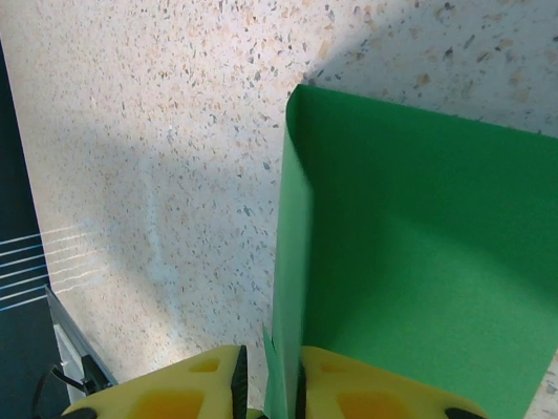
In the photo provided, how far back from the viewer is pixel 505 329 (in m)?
0.107

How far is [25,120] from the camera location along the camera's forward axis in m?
0.509

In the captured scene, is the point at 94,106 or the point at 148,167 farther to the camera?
the point at 94,106

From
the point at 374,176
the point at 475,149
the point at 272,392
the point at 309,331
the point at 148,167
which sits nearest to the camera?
the point at 475,149

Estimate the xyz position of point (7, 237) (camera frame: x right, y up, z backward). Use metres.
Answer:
(-0.426, -0.045, -0.622)

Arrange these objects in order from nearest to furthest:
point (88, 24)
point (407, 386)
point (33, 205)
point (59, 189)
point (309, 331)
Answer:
point (407, 386) < point (309, 331) < point (88, 24) < point (59, 189) < point (33, 205)

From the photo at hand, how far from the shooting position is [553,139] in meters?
0.091

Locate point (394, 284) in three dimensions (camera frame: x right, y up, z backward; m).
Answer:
(0.035, -0.023, -0.127)

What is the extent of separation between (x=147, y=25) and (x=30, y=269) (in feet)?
1.916

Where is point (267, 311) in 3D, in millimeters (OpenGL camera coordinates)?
(-5, -47, -190)

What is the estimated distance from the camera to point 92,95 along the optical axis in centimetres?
30.4

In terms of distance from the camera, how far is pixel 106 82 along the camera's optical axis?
10.95 inches

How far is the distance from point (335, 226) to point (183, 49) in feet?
0.392

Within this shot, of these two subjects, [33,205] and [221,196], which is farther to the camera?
[33,205]

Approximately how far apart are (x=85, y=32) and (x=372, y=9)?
24.9 cm

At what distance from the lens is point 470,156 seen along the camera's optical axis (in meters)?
0.104

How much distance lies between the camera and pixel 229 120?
0.591 ft

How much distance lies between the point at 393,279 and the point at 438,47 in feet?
0.218

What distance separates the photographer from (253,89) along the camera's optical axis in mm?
163

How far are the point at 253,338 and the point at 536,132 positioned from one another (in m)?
0.155

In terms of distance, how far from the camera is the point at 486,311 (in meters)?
0.109

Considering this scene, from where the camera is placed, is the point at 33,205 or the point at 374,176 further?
the point at 33,205

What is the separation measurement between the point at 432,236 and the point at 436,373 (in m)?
0.042
